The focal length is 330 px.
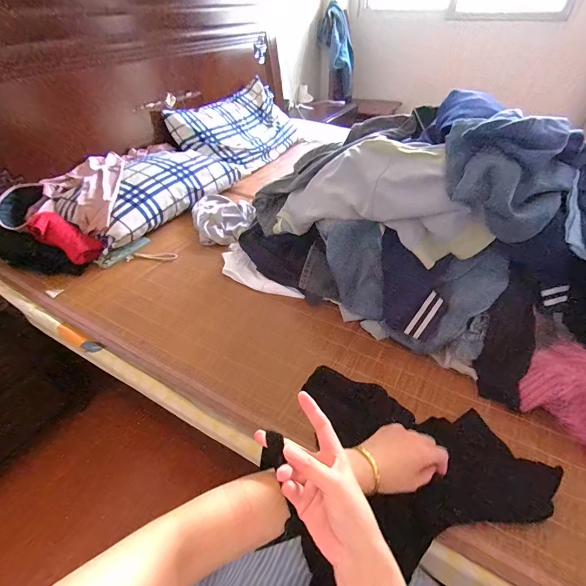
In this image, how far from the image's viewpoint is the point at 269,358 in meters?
0.672

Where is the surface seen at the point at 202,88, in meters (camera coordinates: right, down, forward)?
(-0.422, -0.952, 1.553)

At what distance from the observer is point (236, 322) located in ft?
2.437

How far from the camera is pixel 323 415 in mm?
375

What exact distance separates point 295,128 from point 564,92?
1.674m

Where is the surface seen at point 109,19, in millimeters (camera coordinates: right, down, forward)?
(-600, -893, 1088)

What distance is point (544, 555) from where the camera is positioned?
437 millimetres

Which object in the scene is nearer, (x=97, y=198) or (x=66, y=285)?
(x=66, y=285)

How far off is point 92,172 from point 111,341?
0.644 meters

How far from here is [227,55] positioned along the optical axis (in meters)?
1.556

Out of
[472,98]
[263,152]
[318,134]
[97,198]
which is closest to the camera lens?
[472,98]

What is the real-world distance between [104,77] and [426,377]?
1429mm

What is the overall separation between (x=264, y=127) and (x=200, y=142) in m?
0.353

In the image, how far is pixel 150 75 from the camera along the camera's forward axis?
1342 mm

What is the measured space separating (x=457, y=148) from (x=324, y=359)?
1.496 feet

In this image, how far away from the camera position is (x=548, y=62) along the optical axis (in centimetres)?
199.2

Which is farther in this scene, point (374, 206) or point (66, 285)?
point (66, 285)

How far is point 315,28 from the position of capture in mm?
2157

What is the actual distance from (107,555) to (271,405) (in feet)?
1.153

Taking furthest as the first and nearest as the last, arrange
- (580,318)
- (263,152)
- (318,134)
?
(318,134), (263,152), (580,318)

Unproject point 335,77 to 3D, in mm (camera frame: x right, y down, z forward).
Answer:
(283, -1436, 2220)

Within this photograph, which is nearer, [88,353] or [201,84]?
[88,353]

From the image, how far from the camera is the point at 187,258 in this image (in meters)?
0.966
